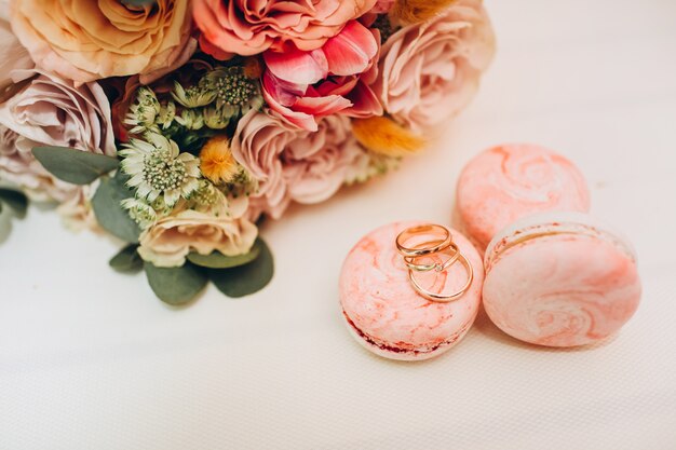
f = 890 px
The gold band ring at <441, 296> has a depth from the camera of 27.0 centimeters.
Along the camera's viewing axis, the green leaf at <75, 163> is 28.7 centimeters out.
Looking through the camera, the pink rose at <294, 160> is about 31.7 centimeters away.
